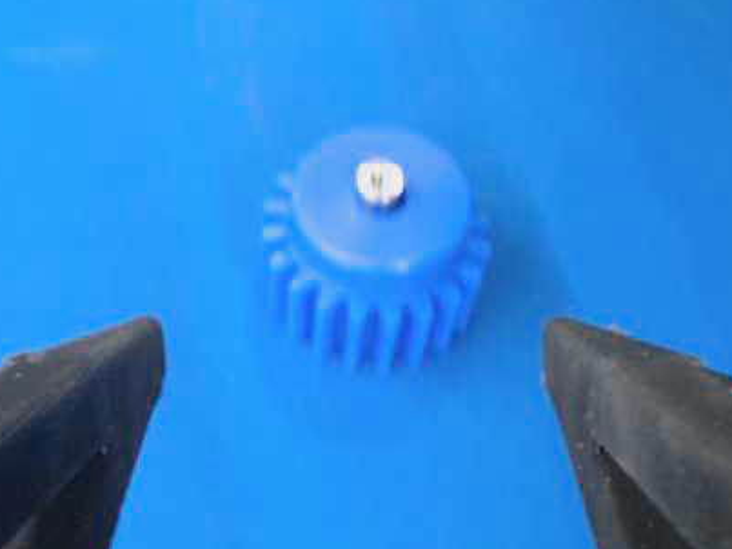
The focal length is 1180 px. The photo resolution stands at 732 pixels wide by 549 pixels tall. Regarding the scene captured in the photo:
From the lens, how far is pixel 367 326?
320 millimetres

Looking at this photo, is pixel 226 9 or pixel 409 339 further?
pixel 226 9

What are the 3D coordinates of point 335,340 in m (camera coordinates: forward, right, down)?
(0.334, -0.009, 0.019)

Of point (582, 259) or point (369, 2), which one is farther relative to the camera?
point (369, 2)

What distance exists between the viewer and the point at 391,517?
312 mm

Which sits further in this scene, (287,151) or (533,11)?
(533,11)

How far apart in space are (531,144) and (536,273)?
0.170 feet

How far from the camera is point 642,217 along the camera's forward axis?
1.235 ft

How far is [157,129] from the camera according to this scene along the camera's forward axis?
378mm

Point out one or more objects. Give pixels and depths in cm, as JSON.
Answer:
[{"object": "pin", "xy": [378, 184], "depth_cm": 31.3}, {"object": "gear", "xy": [378, 271], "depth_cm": 30.5}]

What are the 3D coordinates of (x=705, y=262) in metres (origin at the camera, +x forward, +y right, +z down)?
(0.369, 0.106, -0.004)

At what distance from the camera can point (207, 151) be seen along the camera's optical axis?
0.375 metres

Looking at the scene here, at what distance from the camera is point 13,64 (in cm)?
38.8

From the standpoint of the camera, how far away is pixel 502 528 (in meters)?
0.312

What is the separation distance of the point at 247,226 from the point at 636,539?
0.794 ft

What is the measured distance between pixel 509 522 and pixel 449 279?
67mm

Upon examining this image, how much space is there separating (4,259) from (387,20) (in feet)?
0.517

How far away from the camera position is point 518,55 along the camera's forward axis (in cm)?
41.2
